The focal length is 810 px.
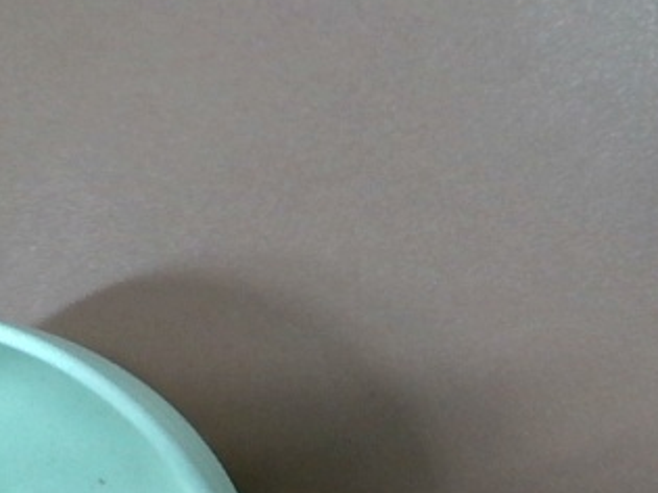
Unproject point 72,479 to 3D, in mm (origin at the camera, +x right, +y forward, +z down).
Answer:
(-58, 177, 53)

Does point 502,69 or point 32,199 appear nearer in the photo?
point 502,69

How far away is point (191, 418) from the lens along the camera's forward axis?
19.0cm

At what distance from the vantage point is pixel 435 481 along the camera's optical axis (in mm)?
178

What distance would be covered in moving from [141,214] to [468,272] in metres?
0.08

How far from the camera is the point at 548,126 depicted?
0.564 ft

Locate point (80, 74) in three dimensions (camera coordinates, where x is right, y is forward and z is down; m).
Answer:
(-0.058, 0.192, -0.040)

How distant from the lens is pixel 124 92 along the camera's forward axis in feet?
0.62

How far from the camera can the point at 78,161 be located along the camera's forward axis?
193mm

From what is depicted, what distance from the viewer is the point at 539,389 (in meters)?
0.17

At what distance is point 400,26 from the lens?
177 millimetres

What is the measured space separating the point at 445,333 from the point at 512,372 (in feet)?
0.06

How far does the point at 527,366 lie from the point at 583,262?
0.99 inches

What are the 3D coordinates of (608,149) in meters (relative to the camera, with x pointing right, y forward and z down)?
(0.058, 0.170, -0.020)

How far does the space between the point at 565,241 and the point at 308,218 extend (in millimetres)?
56

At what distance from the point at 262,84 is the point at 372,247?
4.4 centimetres

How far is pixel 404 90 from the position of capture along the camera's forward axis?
0.18m

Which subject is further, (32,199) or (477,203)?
(32,199)

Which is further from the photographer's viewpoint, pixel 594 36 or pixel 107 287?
pixel 107 287

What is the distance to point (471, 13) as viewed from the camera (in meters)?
0.17

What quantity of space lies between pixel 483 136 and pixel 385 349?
0.05 meters
